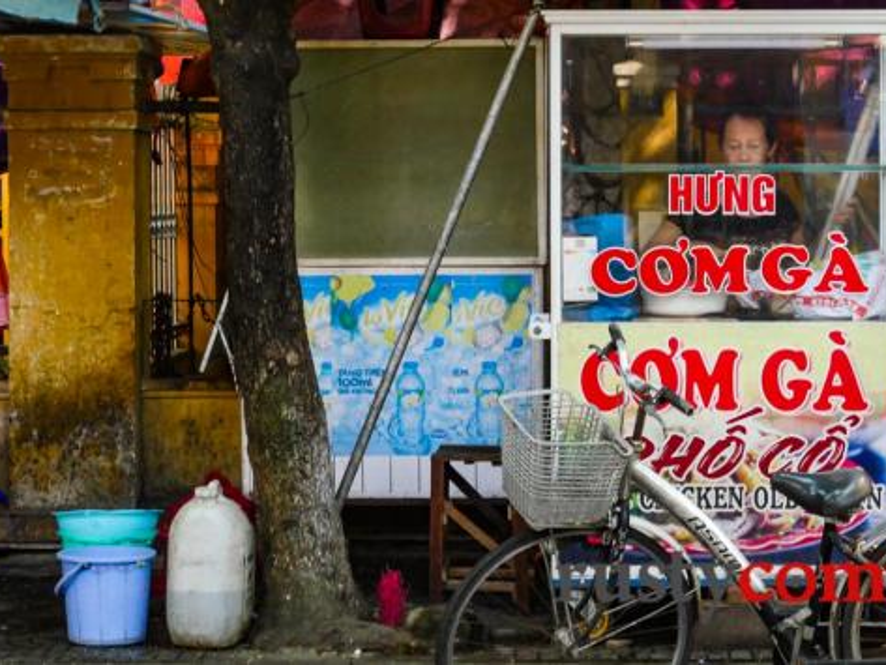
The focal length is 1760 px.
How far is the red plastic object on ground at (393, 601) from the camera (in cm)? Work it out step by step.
Opposite edges: (391, 567), (391, 627)
True span ≈ 26.8 cm
Span in the image = 627 − 567 = 60 px
Depth = focal length × true span / span in the image = 1760 × 26.8 / 60 = 786.1 cm
